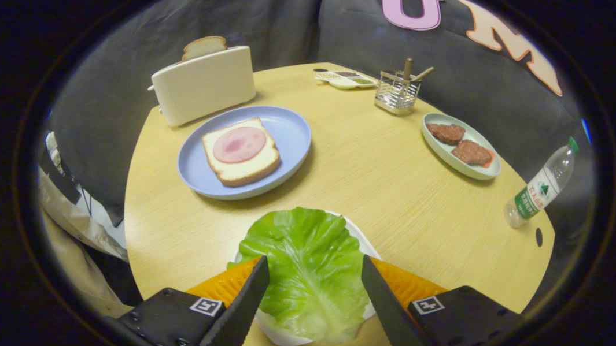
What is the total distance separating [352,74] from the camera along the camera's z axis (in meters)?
0.549

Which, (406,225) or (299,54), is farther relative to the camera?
(299,54)

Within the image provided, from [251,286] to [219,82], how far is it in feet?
1.327

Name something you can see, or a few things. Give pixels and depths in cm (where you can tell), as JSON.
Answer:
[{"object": "plastic bottle", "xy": [539, 191]}, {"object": "white toaster", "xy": [203, 84], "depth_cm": 30.4}, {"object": "wire utensil holder", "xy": [397, 93]}, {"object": "pale oval dish", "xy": [437, 149], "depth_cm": 27.7}, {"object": "white tray", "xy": [281, 334]}, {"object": "green lettuce leaf", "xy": [308, 273], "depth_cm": 13.2}]

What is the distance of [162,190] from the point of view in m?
0.245

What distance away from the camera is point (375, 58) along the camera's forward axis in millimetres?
602

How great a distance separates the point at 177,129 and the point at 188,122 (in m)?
0.032

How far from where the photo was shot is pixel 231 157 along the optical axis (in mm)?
253

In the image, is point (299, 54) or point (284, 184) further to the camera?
point (299, 54)

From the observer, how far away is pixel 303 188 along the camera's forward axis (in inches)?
10.05

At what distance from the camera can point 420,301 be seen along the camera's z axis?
0.190 feet

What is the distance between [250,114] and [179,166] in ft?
0.565

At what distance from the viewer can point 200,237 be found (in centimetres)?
20.0

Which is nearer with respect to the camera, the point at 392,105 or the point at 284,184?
the point at 284,184

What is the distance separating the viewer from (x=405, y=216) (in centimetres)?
22.2

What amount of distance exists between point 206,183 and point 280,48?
88.5cm

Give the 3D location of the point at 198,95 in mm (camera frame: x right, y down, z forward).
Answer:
(-231, -189, 316)

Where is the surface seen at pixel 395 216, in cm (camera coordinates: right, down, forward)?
(11.5, 6.4, 22.3)
